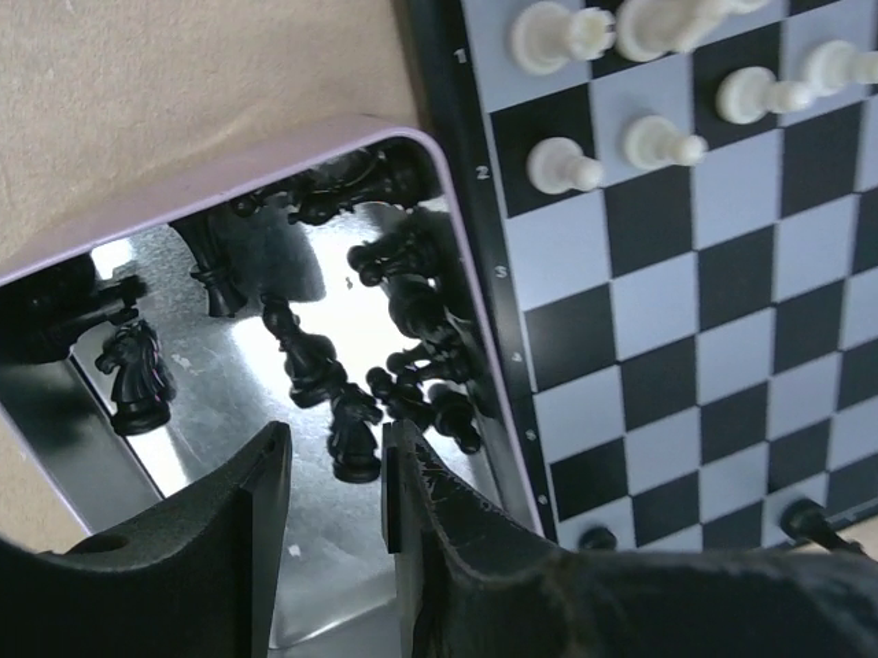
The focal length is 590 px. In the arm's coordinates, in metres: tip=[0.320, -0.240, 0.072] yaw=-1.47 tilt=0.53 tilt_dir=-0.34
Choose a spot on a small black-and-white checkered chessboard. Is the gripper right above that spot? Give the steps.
Small black-and-white checkered chessboard: at (719, 291)
Where the gripper would land: (316, 365)
Offset right in the picture ~ 0.141 m
Offset up in the picture ~ 0.019 m
Picture right, in the arm's axes = (cos(yaw), sin(yaw)) = (cos(-1.47), sin(-1.47)) = (0.101, -0.995)
Picture up, in the arm's axes = (-sin(yaw), cos(yaw)) = (0.995, 0.101)
Move = offset right * picture right + offset up * picture up = 0.141 * (0.101, -0.995) + 0.019 * (0.995, 0.101) = (0.033, -0.138) m
Target = tip + move = (0.320, -0.240) + (0.033, -0.138) = (0.353, -0.378) m
Length of the move = sqrt(0.033**2 + (-0.138)**2) = 0.142 m
Lined up (within 0.02 m)? 0.142 >= 0.02, so no
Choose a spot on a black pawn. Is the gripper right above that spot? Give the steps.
Black pawn: at (453, 410)
Where the gripper would land: (316, 365)
Offset right in the picture ~ 0.049 m
Offset up in the picture ~ -0.022 m
Picture right, in the arm's axes = (cos(yaw), sin(yaw)) = (cos(-1.47), sin(-1.47)) = (0.101, -0.995)
Picture up, in the arm's axes = (-sin(yaw), cos(yaw)) = (0.995, 0.101)
Move = offset right * picture right + offset up * picture up = 0.049 * (0.101, -0.995) + (-0.022) * (0.995, 0.101) = (-0.017, -0.051) m
Target = tip + move = (0.320, -0.240) + (-0.017, -0.051) = (0.303, -0.291) m
Length of the move = sqrt((-0.017)**2 + (-0.051)**2) = 0.054 m
Lined up (within 0.02 m)? 0.054 >= 0.02, so no
